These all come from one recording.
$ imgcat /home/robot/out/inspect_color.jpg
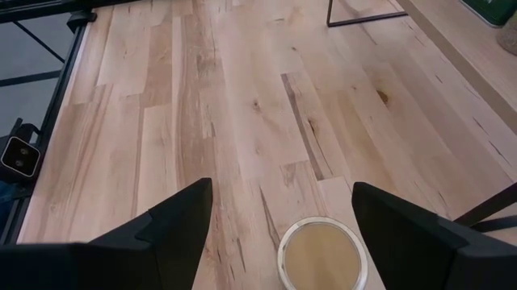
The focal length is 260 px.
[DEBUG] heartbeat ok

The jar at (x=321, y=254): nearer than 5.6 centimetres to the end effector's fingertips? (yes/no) No
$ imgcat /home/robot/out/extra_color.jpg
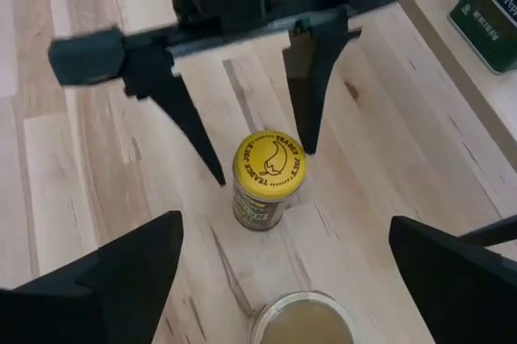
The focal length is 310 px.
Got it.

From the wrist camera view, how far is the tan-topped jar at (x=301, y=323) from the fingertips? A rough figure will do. Around 9 centimetres
